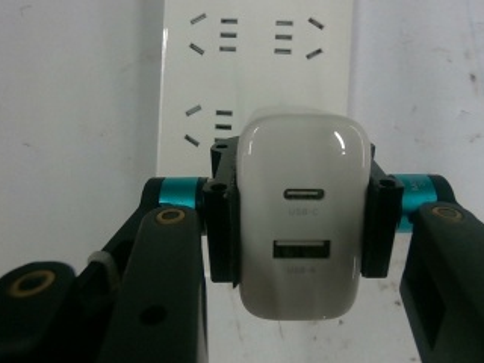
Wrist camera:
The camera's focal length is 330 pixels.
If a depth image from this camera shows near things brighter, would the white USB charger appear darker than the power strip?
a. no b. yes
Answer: a
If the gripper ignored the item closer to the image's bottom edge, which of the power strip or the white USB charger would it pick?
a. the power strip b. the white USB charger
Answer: a
